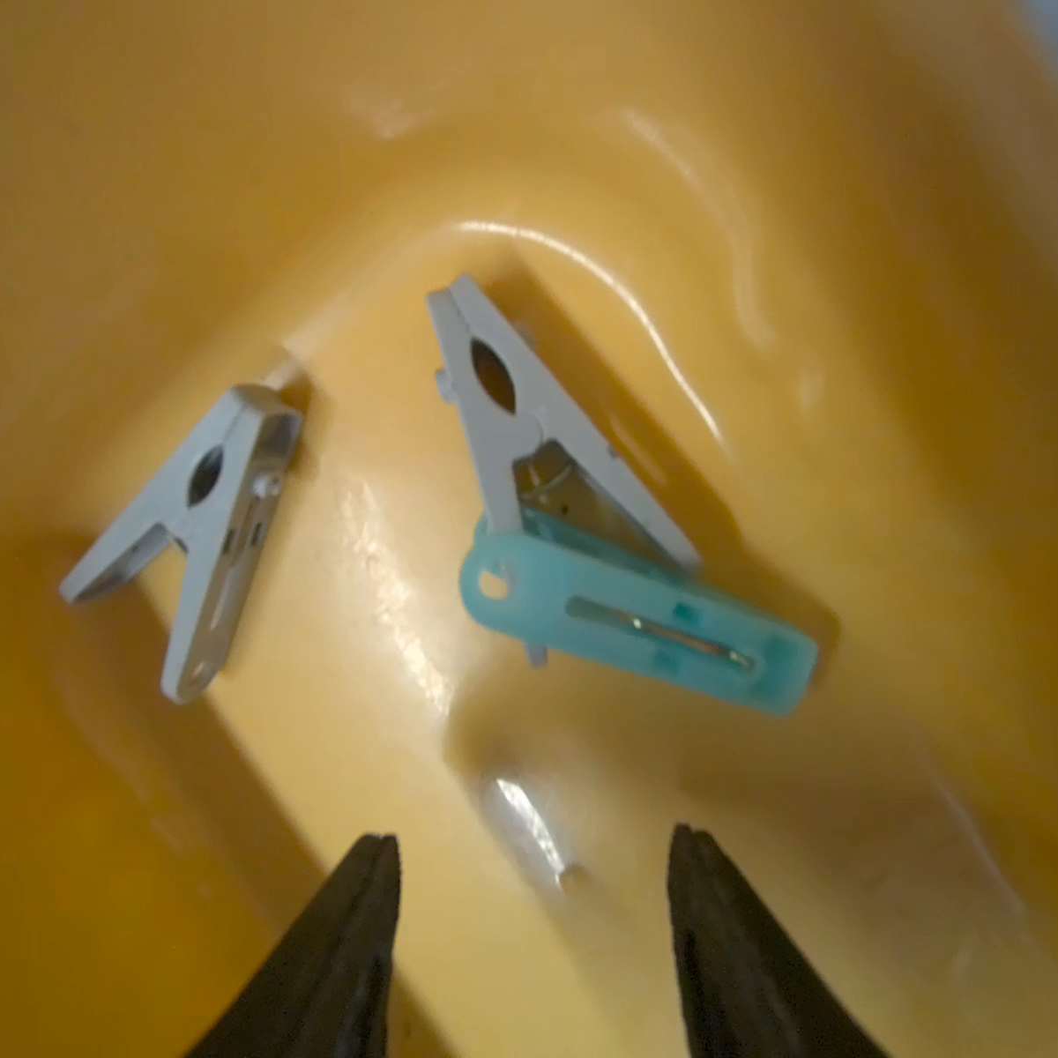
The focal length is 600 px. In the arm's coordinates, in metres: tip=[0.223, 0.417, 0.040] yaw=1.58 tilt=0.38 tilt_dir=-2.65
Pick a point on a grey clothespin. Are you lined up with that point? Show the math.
Grey clothespin: pixel (205, 504)
Going straight down, the gripper lands at: (559, 796)
Error right in the image ≈ -0.060 m
Error up in the image ≈ 0.053 m
Image right, in the arm's axes = (cos(yaw), sin(yaw)) = (cos(1.58), sin(1.58)) = (-0.009, 1.000)
Image up, in the arm's axes = (-sin(yaw), cos(yaw)) = (-1.000, -0.009)
Move = error right × image right + error up × image up = -0.060 × (-0.009, 1.000) + 0.053 × (-1.000, -0.009) = (-0.052, -0.060) m
Goal = tip + move = (0.223, 0.417) + (-0.052, -0.060) = (0.171, 0.357) m
Length of the move = √((-0.052)² + (-0.060)²) = 0.079 m
Lined up (within 0.02 m)? 0.079 ≥ 0.02, so no
